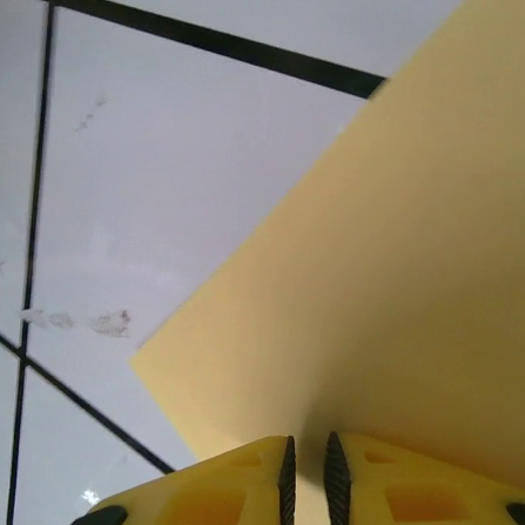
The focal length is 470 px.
how much do i slide the jaws over and up or down so they're lined up on the yellow sheet at pixel [458, 294]
Measure in mm. 23 to the right / 37 up
Work out how far the yellow sheet at pixel [458, 294] is from the camera's viewpoint. Measure in mm. 76
